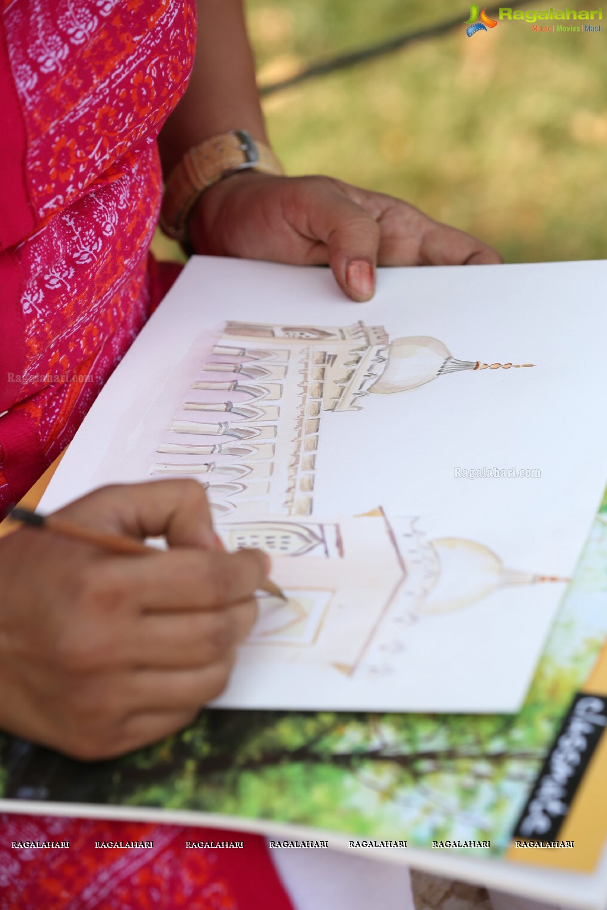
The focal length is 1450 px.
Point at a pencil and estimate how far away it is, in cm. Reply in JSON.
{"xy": [103, 538], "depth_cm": 63.9}
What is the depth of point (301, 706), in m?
0.653
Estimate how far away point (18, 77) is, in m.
0.747
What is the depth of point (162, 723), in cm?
64.8
